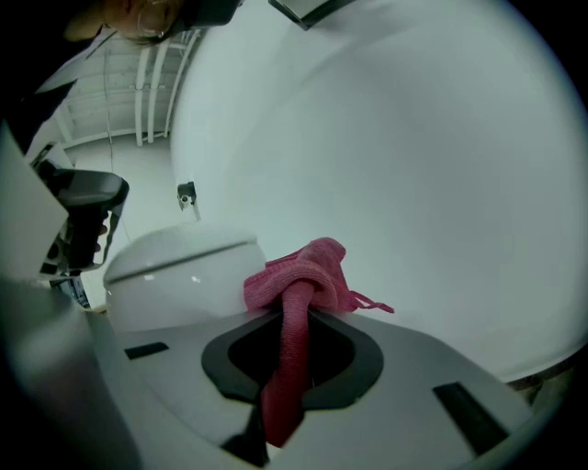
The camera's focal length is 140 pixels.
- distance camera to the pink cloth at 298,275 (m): 0.100
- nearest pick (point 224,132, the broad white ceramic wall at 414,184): broad white ceramic wall at 414,184
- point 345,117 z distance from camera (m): 0.169
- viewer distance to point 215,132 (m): 0.441
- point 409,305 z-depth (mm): 180
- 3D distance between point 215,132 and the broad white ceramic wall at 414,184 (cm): 66.9
